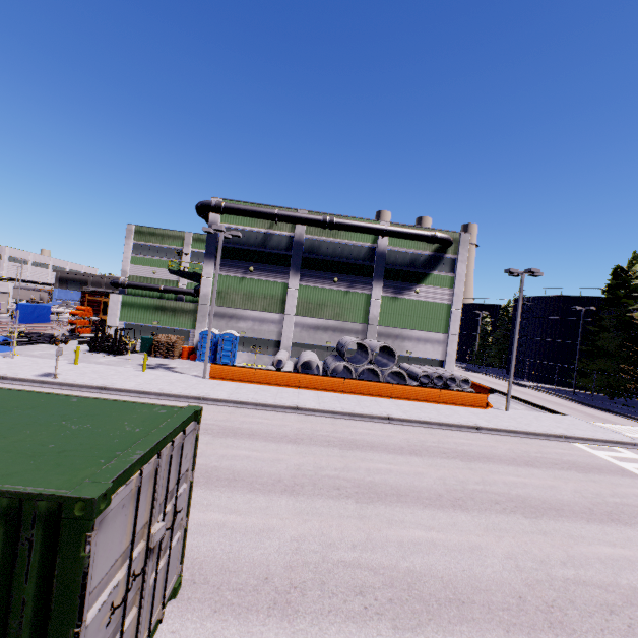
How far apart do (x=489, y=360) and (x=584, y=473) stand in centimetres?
4947

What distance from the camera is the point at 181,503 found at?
408cm

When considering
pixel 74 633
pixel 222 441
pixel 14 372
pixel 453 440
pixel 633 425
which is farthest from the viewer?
pixel 633 425

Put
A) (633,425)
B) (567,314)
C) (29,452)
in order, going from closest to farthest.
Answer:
(29,452) < (633,425) < (567,314)

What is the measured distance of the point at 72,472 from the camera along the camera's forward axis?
2.43 meters

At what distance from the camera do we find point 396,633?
5337 millimetres

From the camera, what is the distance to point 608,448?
17500 millimetres

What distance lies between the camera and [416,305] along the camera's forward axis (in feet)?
104

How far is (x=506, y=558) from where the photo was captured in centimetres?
754

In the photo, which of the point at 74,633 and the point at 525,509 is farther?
the point at 525,509

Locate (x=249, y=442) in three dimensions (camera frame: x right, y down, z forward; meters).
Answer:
(-2.67, 4.74, 12.51)

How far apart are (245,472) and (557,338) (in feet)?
158

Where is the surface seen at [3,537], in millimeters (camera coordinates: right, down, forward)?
(-2093, 1452, 2163)

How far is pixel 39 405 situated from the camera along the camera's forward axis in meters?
3.72

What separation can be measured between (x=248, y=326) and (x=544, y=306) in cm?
4116

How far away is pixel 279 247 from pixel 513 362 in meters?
21.6

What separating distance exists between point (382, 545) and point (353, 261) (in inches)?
1029

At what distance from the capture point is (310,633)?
517cm

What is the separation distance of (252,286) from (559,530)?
1057 inches

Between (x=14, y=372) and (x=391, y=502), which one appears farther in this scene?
(x=14, y=372)

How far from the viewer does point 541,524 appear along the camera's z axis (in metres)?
9.15

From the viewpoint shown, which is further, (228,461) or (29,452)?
(228,461)

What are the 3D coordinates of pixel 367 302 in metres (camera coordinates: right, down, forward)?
(4.67, -1.63, 31.33)
